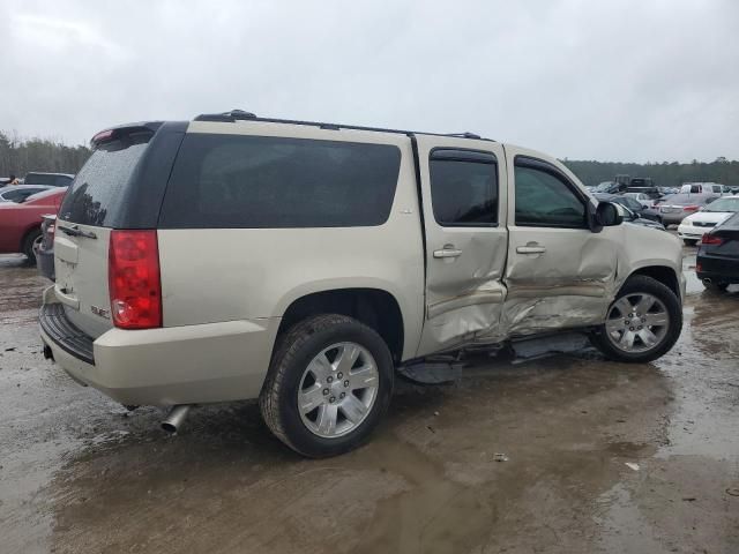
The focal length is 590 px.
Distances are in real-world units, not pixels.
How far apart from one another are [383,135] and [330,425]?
6.13ft

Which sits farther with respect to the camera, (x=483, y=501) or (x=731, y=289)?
(x=731, y=289)

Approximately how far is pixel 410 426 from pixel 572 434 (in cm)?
107

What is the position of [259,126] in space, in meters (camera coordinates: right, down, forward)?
(-0.62, -0.85, 3.35)

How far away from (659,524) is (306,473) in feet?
6.02

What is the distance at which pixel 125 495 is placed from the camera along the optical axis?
10.2ft

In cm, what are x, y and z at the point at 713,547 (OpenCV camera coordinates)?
(156, 123, 269)

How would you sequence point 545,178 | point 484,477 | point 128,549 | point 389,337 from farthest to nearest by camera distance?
point 545,178
point 389,337
point 484,477
point 128,549

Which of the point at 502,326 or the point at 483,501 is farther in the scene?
the point at 502,326

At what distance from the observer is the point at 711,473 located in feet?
11.1

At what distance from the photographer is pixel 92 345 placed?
9.98ft

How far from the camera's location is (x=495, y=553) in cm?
265

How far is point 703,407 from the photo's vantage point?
442 cm

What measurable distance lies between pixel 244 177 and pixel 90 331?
47.2 inches

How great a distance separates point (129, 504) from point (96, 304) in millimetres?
1049

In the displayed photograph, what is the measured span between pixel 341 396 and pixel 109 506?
4.47 feet

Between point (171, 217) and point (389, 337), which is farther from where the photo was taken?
point (389, 337)

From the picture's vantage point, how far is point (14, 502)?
10.0ft

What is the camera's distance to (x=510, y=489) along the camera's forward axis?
3199 mm

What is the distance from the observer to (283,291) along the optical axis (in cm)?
322

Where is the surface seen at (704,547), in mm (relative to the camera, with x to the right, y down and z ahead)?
(1521, 1228, 2689)

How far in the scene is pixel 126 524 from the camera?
2.86 meters

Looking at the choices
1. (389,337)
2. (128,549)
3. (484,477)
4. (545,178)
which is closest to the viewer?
(128,549)
